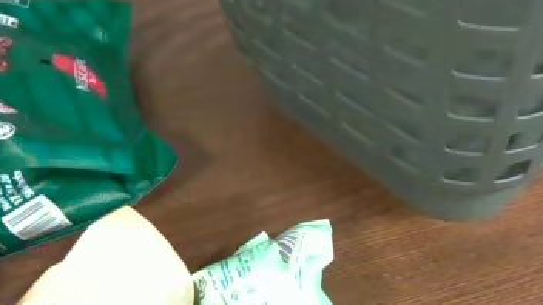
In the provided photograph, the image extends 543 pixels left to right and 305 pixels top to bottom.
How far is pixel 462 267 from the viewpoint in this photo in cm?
24.9

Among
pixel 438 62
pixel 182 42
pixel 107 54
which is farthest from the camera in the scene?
pixel 182 42

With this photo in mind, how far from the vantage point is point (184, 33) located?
1.482 feet

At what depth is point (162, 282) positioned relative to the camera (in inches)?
8.88

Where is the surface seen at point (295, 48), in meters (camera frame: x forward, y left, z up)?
(0.264, -0.013, 0.054)

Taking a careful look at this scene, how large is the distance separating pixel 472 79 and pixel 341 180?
0.134 m

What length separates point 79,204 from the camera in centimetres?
28.8

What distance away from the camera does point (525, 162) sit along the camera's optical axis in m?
0.233

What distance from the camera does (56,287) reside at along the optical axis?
0.235 metres

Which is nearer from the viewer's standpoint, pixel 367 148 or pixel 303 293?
pixel 303 293

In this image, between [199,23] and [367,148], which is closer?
[367,148]

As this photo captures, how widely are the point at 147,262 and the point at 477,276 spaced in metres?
0.160

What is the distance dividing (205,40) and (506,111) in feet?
0.983

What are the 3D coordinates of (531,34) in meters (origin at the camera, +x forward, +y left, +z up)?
(0.159, -0.088, 0.040)

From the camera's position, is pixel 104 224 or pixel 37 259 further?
pixel 37 259

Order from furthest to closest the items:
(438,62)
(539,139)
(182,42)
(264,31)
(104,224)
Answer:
(182,42) → (264,31) → (104,224) → (539,139) → (438,62)

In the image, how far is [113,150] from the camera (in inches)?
11.55

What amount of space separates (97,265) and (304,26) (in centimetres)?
14.4

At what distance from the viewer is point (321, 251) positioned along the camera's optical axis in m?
0.237

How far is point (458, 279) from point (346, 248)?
0.061 metres

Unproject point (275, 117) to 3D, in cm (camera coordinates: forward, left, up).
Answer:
(35.5, -0.4, 2.4)

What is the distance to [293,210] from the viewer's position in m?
0.293

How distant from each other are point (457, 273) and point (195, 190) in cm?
16.2
